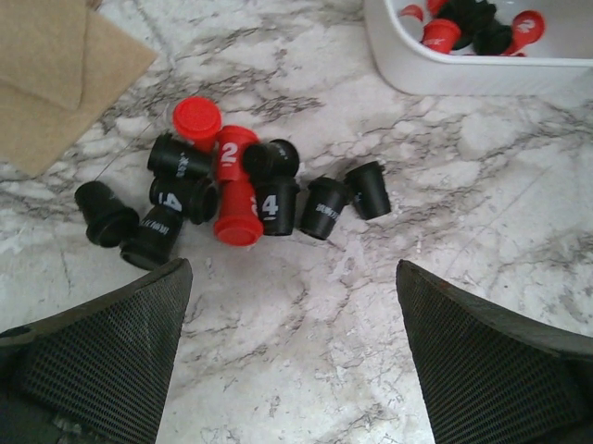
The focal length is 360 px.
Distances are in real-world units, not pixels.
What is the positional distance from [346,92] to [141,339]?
1.016 feet

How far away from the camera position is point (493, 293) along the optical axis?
30.8 cm

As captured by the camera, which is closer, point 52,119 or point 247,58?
point 52,119

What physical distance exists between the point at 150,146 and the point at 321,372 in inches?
8.81

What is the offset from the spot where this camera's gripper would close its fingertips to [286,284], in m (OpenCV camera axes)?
(-0.001, 0.029, 0.130)

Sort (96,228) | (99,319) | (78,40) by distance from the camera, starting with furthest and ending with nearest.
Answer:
(78,40) → (96,228) → (99,319)

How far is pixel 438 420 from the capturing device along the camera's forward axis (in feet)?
0.34

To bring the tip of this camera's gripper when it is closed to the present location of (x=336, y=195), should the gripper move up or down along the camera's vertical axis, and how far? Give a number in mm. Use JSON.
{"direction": "up", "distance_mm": 39}

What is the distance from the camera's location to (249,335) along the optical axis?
263mm

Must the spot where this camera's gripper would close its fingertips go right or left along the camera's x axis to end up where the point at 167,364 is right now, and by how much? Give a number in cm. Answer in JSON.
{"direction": "left", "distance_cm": 3.8}

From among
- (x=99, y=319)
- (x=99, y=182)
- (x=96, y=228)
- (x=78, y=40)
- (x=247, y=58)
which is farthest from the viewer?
(x=247, y=58)

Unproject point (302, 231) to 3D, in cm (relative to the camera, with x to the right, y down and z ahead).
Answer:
(0.5, 0.7, 28.7)

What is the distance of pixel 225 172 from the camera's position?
0.28 metres

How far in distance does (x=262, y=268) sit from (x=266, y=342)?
5.5cm

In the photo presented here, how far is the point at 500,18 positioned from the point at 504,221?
25.9 cm

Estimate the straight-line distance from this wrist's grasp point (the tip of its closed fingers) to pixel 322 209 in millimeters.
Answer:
130

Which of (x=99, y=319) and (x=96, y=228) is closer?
(x=99, y=319)

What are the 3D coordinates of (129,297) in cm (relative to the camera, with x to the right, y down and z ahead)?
(-4.6, 2.1, 10.0)

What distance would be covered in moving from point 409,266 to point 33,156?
28.4 centimetres

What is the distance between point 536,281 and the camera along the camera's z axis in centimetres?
31.9

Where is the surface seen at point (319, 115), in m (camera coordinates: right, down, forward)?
(0.021, -0.101, 0.338)

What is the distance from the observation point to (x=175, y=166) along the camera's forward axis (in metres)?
0.27

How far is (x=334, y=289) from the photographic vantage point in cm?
28.5

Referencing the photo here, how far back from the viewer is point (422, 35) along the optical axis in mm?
361

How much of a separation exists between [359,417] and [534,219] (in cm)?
24.5

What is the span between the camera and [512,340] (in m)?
0.07

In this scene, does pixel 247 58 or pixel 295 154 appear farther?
pixel 247 58
